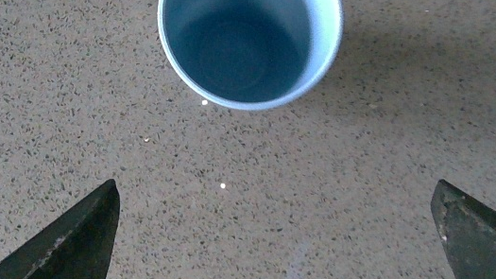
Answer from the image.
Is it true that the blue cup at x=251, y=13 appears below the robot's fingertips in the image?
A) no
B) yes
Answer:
A
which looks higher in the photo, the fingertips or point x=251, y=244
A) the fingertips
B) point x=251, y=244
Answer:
A
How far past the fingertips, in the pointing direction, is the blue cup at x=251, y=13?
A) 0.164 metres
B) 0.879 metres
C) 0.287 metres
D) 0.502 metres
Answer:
A
